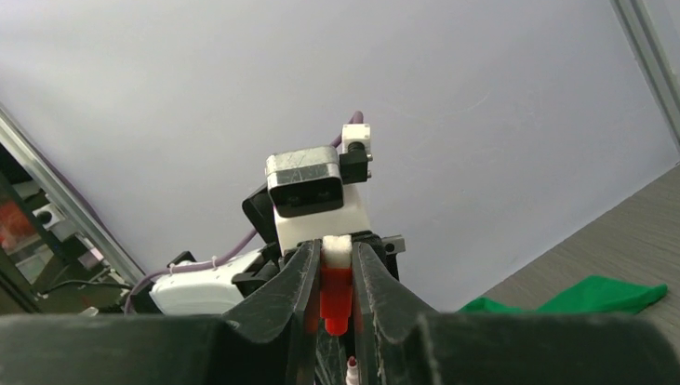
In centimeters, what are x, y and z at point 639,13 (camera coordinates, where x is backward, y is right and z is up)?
(-70.9, 53.0, 31.7)

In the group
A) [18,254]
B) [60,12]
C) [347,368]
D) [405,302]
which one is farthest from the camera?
[18,254]

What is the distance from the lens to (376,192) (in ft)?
2.51

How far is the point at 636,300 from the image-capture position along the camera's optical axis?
1.689 feet

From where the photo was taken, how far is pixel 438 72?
2.400 ft

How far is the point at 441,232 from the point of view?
0.79 metres

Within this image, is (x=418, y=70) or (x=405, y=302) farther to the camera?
(x=418, y=70)

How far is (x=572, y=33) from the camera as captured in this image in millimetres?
735

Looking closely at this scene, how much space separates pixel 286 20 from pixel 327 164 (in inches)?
21.82

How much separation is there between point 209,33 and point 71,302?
0.53 m

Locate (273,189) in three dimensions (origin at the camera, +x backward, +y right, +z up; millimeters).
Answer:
(-226, -37, 2)

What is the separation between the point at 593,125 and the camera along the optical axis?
770 mm

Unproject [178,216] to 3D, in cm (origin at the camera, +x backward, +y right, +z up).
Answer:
(-74.9, -30.1, -4.4)

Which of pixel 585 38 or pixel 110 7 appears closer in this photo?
pixel 110 7

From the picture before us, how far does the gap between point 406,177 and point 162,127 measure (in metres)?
0.45

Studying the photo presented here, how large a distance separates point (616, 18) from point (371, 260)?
2.827 feet

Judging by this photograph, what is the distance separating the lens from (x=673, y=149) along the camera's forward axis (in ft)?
2.59

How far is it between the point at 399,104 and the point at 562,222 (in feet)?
1.35

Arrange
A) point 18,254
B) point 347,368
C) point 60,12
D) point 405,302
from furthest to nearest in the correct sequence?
point 18,254 > point 60,12 > point 347,368 > point 405,302

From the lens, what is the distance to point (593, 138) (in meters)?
0.78

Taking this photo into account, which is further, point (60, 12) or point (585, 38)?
point (585, 38)

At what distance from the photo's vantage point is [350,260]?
0.13m

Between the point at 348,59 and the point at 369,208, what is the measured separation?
0.28m
